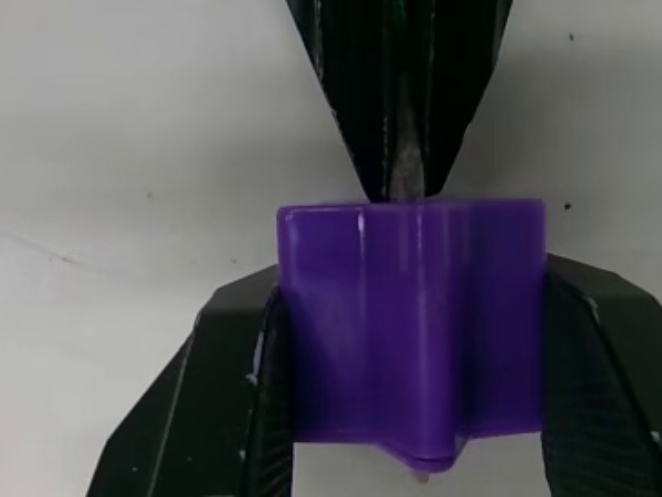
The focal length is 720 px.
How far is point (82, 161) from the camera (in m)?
0.10
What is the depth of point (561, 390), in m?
0.08
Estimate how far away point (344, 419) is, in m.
0.08
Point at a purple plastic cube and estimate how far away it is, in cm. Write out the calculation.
Location: (411, 315)
Endpoints: (410, 201), (420, 472)
Size in the image = sqrt((420 - 410)^2 + (472 - 201)^2) = 271 px
True size: about 3.0 cm
Distance from the camera = focal length * true size / size in the image = 720 * 3.0 / 271 = 8.0 cm
